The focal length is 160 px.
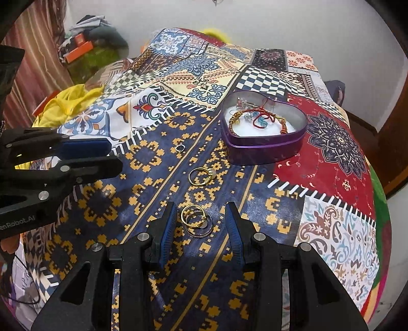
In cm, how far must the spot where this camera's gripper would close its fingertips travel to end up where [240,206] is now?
3.3

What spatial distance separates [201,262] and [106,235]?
0.083m

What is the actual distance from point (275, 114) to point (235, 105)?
0.049 m

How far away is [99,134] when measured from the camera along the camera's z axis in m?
0.175

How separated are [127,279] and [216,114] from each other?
0.210 meters

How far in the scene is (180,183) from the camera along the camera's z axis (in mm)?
145

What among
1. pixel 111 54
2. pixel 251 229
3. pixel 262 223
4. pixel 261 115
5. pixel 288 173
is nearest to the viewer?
pixel 251 229

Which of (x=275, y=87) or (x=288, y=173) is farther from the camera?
(x=275, y=87)

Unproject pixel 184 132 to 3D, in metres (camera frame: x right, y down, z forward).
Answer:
(-0.018, -0.044, 0.190)

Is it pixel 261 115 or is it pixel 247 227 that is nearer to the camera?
pixel 247 227

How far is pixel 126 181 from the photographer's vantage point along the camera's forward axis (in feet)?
0.468

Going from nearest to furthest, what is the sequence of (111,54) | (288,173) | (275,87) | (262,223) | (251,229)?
1. (251,229)
2. (262,223)
3. (288,173)
4. (275,87)
5. (111,54)

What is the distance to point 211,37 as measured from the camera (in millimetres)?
557

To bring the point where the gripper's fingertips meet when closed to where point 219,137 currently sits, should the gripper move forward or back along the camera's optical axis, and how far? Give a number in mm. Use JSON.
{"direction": "forward", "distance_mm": 49}

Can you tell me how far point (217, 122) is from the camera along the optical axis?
195 mm

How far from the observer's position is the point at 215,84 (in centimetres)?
24.1

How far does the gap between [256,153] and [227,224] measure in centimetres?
6.8

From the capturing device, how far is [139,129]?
0.609 ft

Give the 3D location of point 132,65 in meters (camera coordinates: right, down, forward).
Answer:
(-0.221, -0.344, 0.409)

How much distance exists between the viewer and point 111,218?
11.9 cm

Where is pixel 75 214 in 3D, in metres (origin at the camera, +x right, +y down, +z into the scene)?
(-0.114, 0.041, 0.106)

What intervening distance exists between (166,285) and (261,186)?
4.36 inches

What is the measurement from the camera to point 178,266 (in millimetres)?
97

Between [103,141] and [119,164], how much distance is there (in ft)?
0.114

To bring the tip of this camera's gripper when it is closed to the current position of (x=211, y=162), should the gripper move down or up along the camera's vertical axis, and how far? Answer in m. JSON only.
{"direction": "up", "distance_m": 0.042}

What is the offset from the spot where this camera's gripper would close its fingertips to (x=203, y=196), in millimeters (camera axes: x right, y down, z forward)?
(2, -12, 5)
